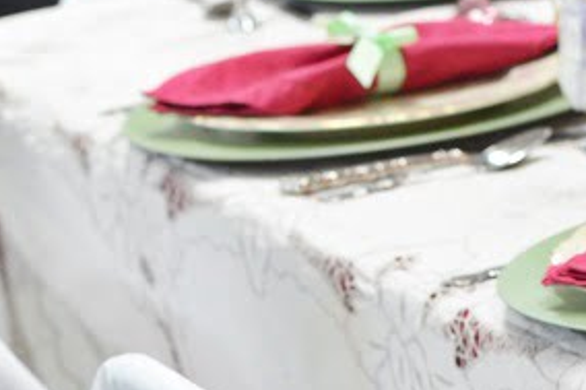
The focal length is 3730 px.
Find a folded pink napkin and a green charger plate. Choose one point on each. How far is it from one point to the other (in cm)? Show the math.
Folded pink napkin: at (335, 75), depth ≈ 264.7 cm
Green charger plate: at (331, 151), depth ≈ 259.7 cm
Offset across the image ≈ 5.9 cm
Depth offset = 264.7 − 259.7 = 5.0 cm
Straight-line distance = √(offset across the image² + depth offset²) = √(5.9² + 5.0²) = 7.7 cm
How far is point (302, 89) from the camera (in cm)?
264.3
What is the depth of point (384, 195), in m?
2.532
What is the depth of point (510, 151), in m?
2.544
